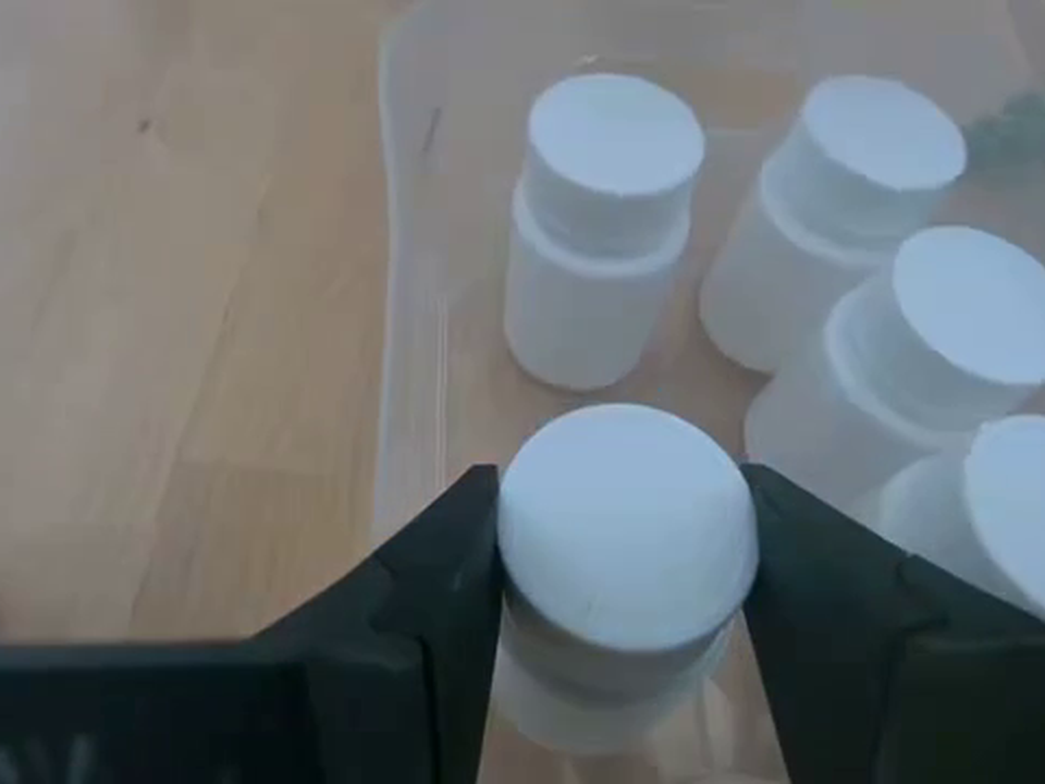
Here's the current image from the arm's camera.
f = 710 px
Measured across, the bottle at column 612, row 160 comes to 0.04 metres.
The bottle at column 612, row 160 sits 0.14 metres from the camera.
Based on the photo, the length of the bottle at column 612, row 160 is estimated at 0.08 metres.
